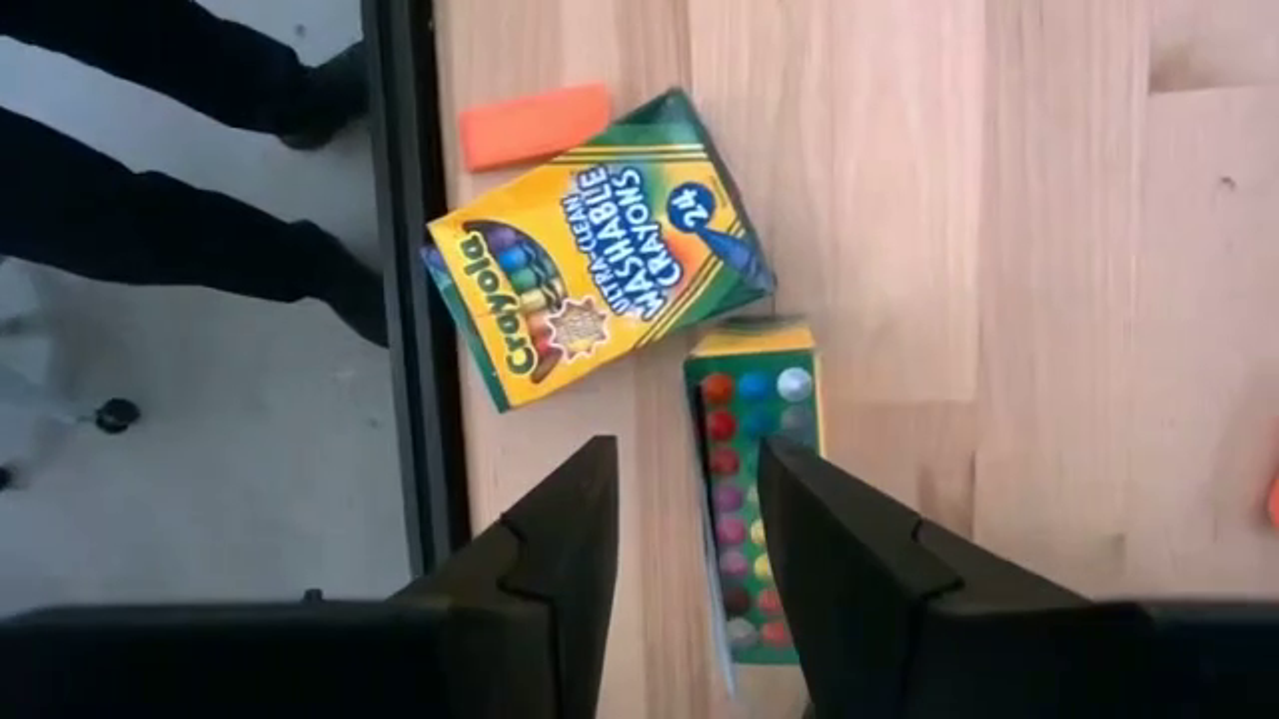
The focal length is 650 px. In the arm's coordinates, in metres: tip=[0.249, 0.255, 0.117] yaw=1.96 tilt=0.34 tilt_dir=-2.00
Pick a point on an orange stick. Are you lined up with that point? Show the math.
Orange stick: pixel (532, 126)
Where the gripper would land: (721, 426)
Offset right in the picture ~ -0.079 m
Offset up in the picture ~ 0.086 m
Picture right, in the arm's axes = (cos(yaw), sin(yaw)) = (cos(1.96), sin(1.96)) = (-0.379, 0.925)
Picture up, in the arm's axes = (-sin(yaw), cos(yaw)) = (-0.925, -0.379)
Move = offset right * picture right + offset up * picture up = -0.079 * (-0.379, 0.925) + 0.086 * (-0.925, -0.379) = (-0.050, -0.106) m
Goal = tip + move = (0.249, 0.255) + (-0.050, -0.106) = (0.199, 0.149) m
Length of the move = sqrt((-0.050)**2 + (-0.106)**2) = 0.117 m
Lined up (within 0.02 m)? 0.117 >= 0.02, so no
